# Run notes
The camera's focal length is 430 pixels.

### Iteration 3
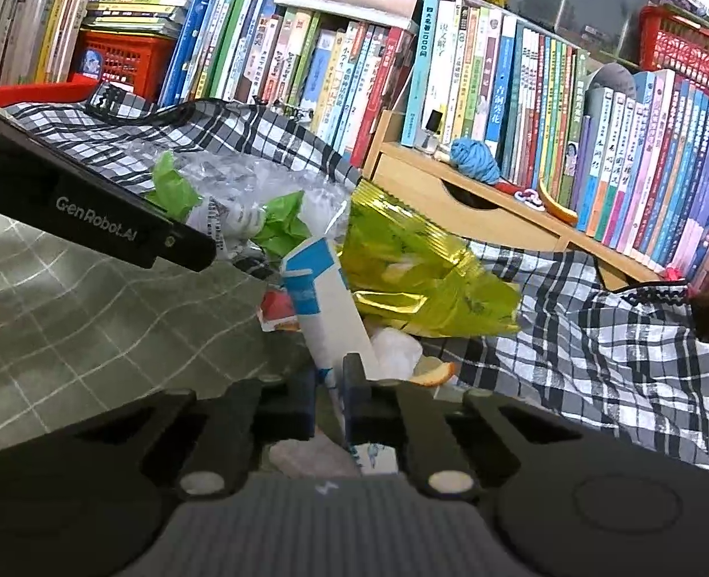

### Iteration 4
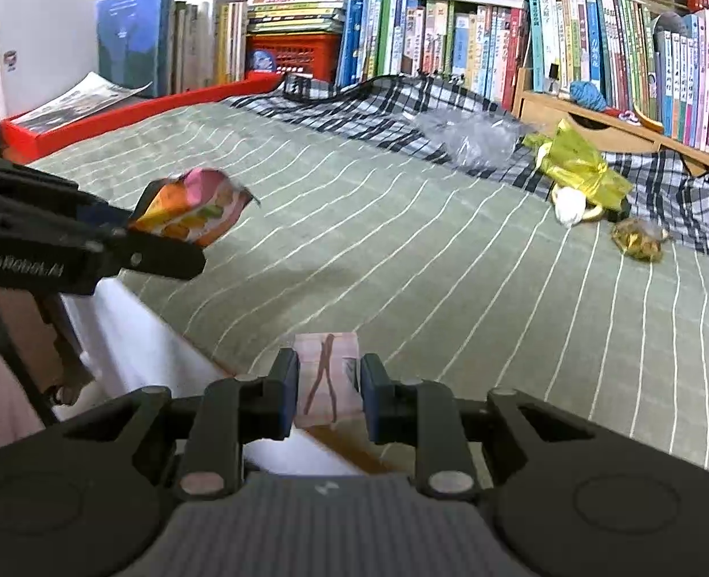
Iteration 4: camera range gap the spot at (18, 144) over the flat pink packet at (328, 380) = 36.9 centimeters
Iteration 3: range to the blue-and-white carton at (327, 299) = 13.3 centimeters
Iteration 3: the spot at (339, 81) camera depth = 51.1 centimeters
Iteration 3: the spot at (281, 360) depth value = 22.8 centimeters
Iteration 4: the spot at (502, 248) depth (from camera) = 34.8 centimeters
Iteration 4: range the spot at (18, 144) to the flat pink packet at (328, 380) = 69.2 centimeters
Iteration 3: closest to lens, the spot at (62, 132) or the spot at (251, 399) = the spot at (251, 399)
